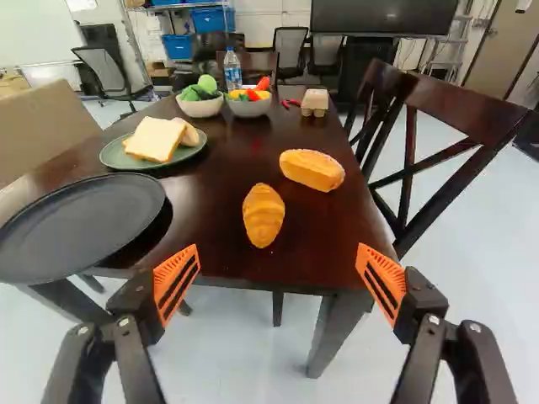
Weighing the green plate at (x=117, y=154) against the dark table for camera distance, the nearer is the dark table.
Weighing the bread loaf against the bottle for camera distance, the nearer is the bread loaf.
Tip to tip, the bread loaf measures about 13 cm.
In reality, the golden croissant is 6 cm wide.
